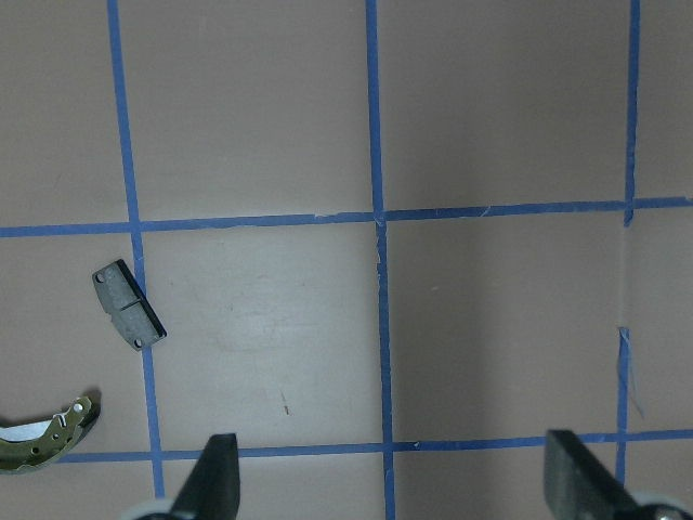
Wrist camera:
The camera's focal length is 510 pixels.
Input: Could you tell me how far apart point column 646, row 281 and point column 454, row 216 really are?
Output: 8.2 inches
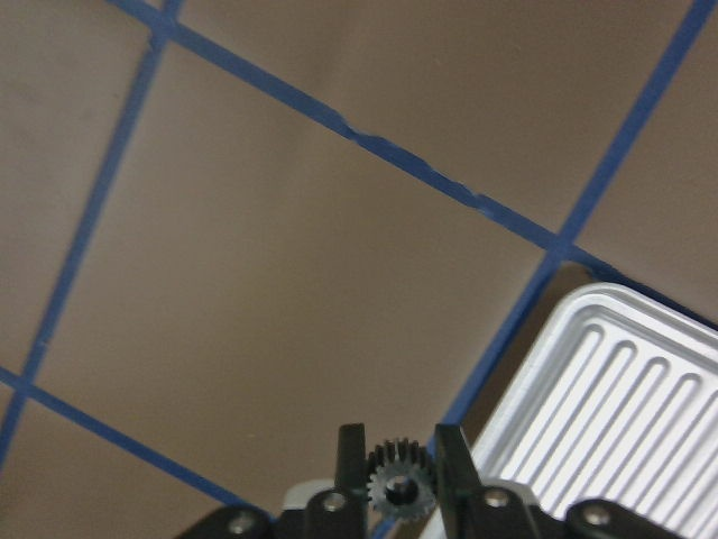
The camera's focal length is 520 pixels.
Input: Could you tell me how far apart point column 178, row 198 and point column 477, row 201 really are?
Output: 6.6 inches
